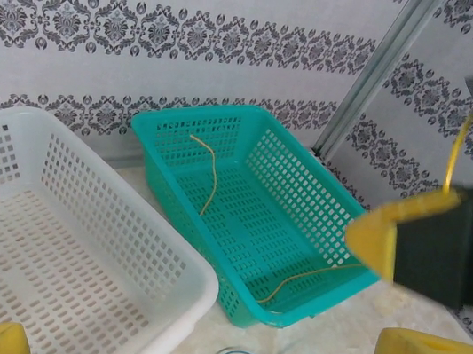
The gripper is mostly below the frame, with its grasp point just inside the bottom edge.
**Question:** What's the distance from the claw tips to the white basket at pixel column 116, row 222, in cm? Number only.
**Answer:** 34

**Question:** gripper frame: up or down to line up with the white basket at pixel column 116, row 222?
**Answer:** down

